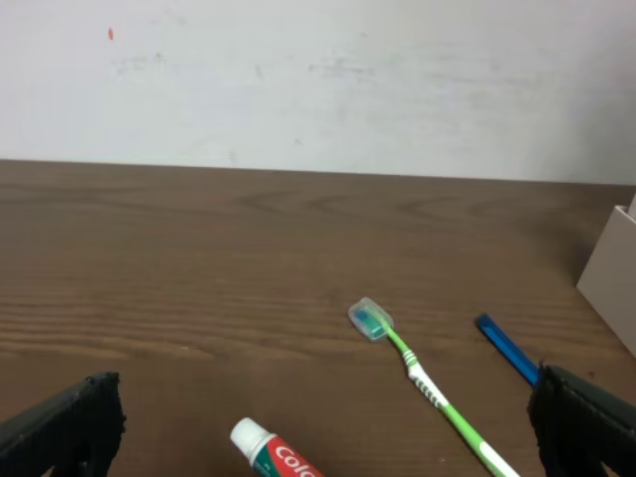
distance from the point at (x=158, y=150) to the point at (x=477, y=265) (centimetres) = 43.2
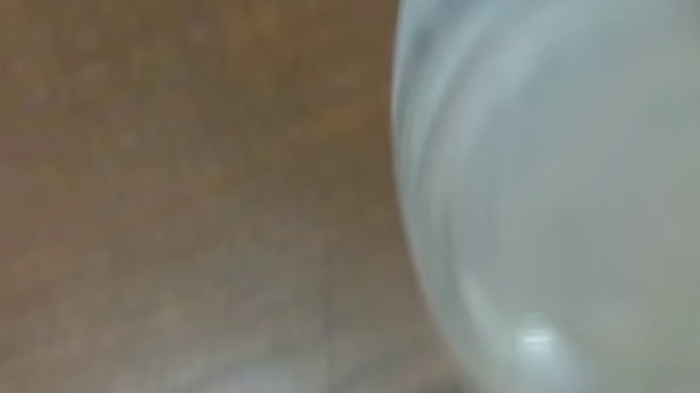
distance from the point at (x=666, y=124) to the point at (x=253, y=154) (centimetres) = 10.7
